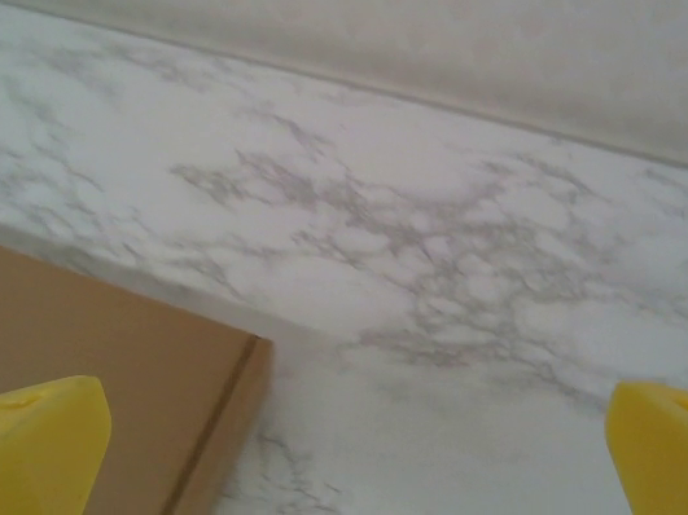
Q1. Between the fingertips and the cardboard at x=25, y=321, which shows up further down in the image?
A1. The fingertips are further down in the image.

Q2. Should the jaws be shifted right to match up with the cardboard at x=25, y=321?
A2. no

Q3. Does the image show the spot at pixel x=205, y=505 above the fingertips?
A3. No.

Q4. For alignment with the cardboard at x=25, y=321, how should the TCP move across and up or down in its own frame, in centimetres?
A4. You'd move 15.7cm left and 7.5cm down.

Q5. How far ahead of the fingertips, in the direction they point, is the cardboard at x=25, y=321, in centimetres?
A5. It's 12.2cm.

